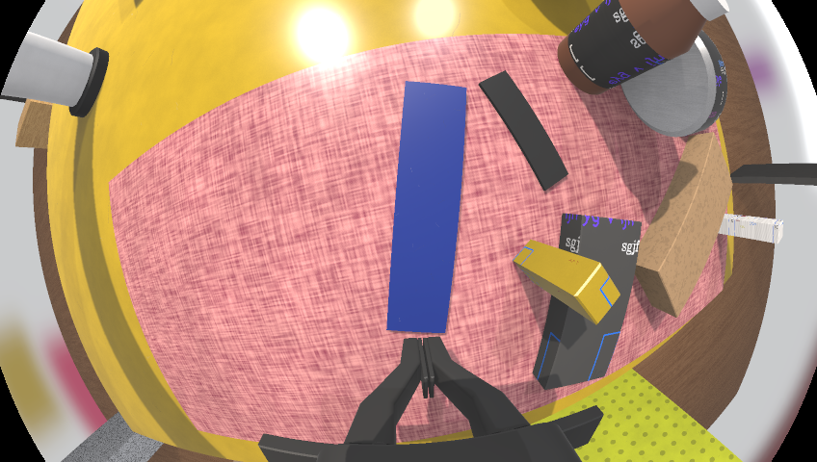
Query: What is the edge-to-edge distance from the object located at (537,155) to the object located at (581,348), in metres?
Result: roughly 0.018 meters
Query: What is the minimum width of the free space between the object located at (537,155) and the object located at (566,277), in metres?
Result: roughly 0.030 meters
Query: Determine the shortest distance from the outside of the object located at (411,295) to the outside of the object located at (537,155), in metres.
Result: roughly 0.009 meters
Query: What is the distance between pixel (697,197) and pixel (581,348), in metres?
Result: roughly 0.145 meters
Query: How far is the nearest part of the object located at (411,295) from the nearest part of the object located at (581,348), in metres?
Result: roughly 0.067 meters
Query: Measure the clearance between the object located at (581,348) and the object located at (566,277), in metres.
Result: roughly 0.005 meters
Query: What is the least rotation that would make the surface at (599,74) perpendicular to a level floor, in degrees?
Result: roughly 0 deg
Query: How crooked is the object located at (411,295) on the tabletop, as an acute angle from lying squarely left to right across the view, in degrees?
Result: roughly 86 deg
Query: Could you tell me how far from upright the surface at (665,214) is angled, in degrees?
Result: roughly 0 deg
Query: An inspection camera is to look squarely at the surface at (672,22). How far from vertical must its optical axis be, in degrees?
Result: roughly 66 deg
